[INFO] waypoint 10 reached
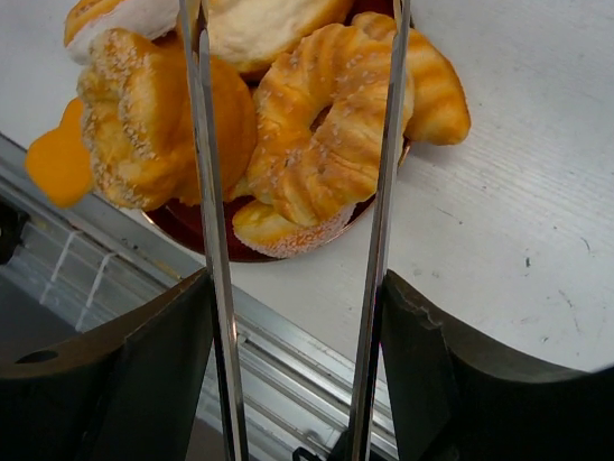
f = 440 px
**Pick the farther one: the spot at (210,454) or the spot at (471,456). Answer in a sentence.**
Comparing the spot at (210,454) with the spot at (471,456), the object at greater depth is the spot at (210,454).

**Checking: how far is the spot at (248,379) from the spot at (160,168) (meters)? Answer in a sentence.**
The distance separating the spot at (248,379) and the spot at (160,168) is roughly 0.241 m.

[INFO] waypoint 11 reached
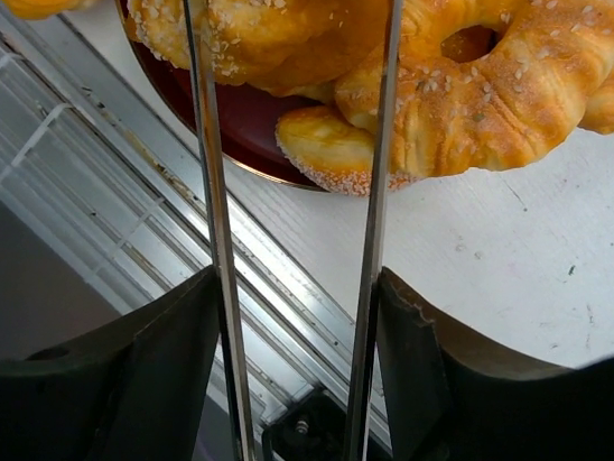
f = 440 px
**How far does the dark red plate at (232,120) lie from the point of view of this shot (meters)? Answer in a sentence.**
Along the camera's viewing axis, the dark red plate at (232,120) is 0.308 m out.

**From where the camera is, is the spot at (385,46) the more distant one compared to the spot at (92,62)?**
no

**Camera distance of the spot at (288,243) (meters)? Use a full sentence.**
The distance from the camera to the spot at (288,243) comes out to 0.340 m.

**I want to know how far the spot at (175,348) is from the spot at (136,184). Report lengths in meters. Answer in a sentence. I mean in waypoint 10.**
The straight-line distance between the spot at (175,348) and the spot at (136,184) is 0.199 m.

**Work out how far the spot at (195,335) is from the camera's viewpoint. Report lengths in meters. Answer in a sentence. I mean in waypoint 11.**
The camera sees the spot at (195,335) at a depth of 0.117 m.

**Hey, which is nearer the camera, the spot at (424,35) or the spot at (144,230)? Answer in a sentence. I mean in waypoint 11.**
Between the spot at (424,35) and the spot at (144,230), the lens is nearest to the spot at (424,35).

